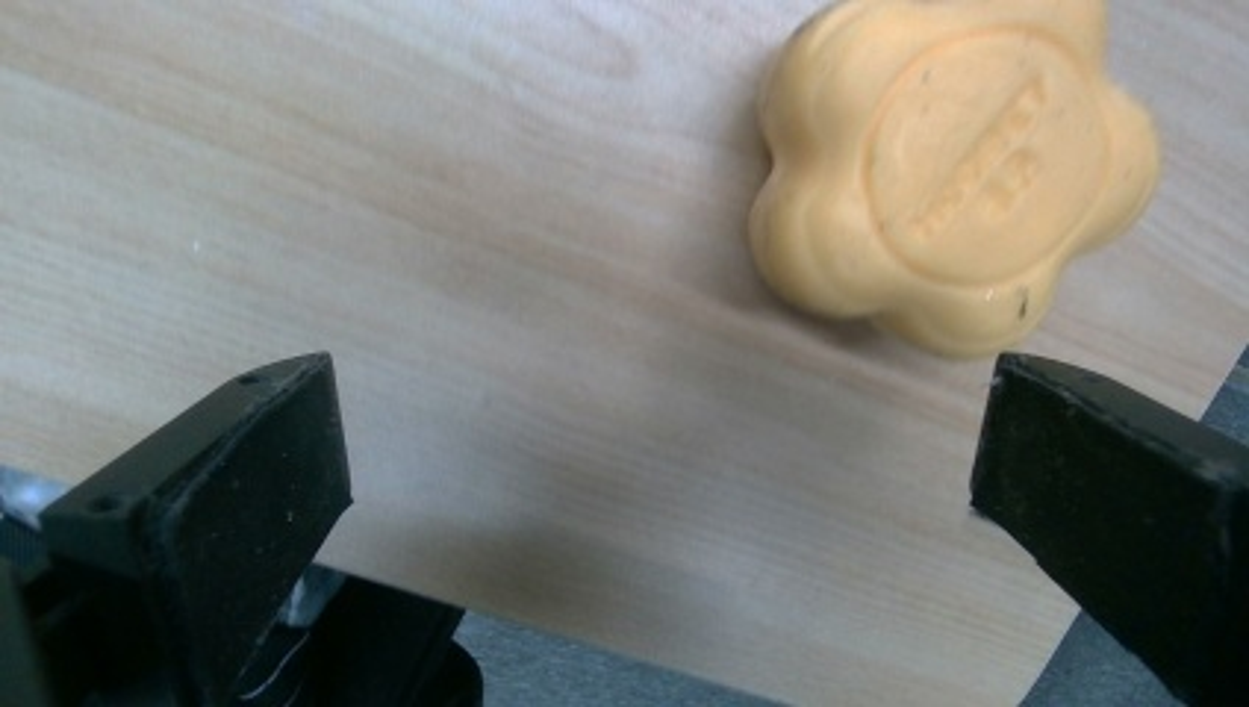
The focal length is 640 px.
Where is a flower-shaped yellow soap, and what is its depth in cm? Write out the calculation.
Pixel: (964, 148)
Edge pixels: (770, 178), (1156, 178)
Apparent size = 1156 - 770 = 386 px
Real size ≈ 6.0 cm
Distance from the camera = focal length · real size / apparent size = 640 · 6.0 / 386 = 9.9 cm
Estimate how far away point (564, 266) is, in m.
0.13
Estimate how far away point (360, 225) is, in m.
0.13
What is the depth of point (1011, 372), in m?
0.08
